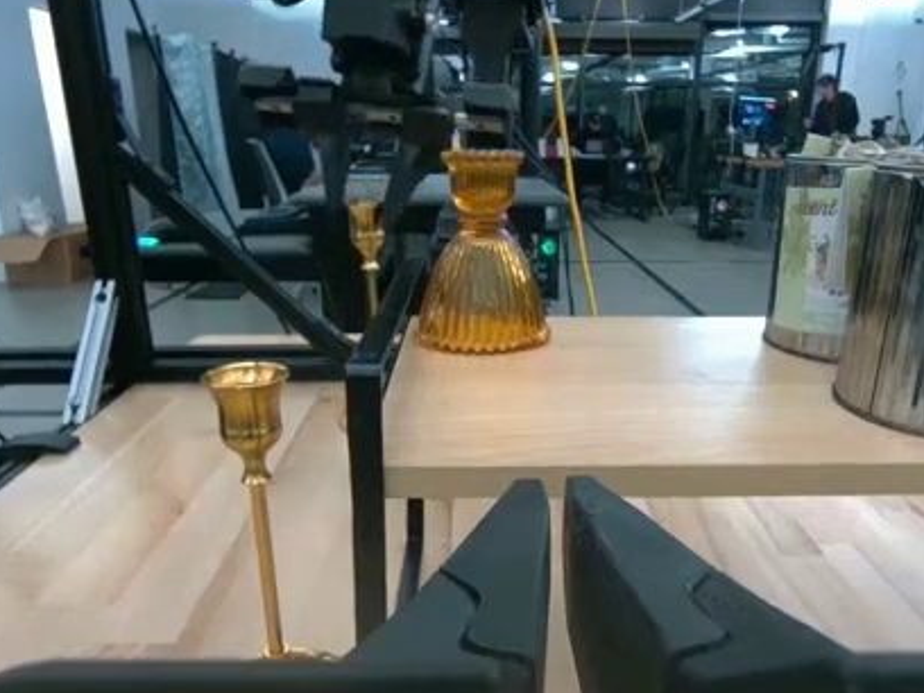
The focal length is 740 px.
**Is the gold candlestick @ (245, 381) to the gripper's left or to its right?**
left

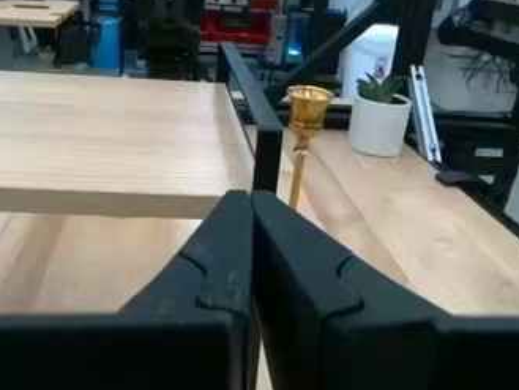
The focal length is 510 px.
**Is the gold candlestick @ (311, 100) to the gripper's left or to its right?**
right

